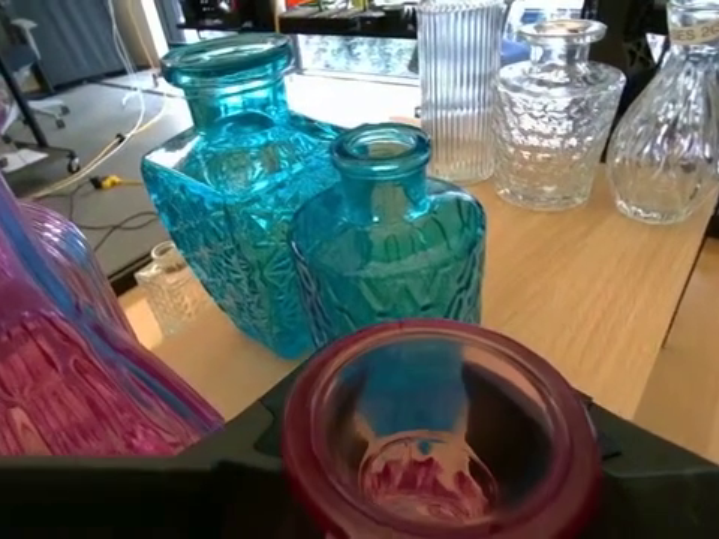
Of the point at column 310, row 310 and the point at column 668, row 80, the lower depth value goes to the point at column 310, row 310.
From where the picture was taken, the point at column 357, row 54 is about 3.610 meters away.
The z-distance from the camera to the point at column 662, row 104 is 0.254 meters.
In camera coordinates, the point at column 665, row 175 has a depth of 0.261 meters.
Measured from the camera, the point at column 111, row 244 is 2.315 meters away.
